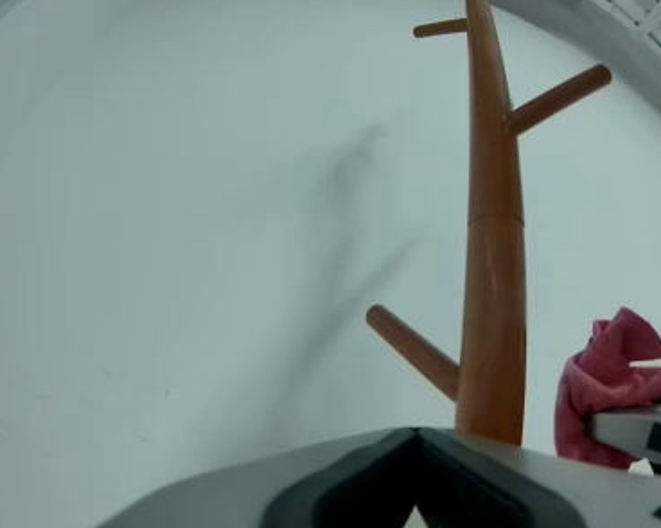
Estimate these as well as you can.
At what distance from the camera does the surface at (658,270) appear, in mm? ~380 mm
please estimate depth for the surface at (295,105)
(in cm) ~48.5 cm
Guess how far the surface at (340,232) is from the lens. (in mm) ~392 mm
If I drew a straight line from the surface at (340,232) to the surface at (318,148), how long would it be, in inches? ~6.3 in
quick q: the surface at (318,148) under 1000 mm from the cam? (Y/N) Y
